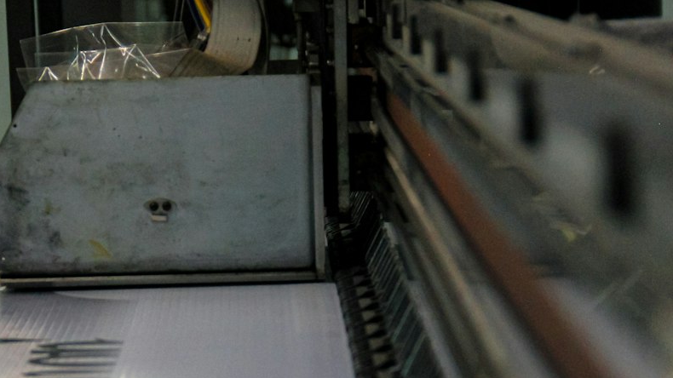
Query: What's the z-distance of the dirty metal panel at <160, 178> from the camera?
Result: 4.9 feet
